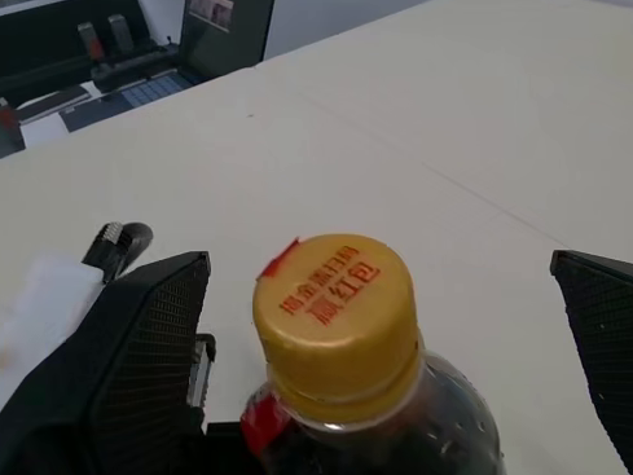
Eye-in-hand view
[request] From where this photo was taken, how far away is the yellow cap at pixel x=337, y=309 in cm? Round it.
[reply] 8
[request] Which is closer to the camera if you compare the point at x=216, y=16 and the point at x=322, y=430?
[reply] point at x=322, y=430
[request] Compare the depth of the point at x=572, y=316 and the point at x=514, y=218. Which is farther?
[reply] point at x=514, y=218
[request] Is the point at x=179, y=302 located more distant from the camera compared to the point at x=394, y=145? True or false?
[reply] false
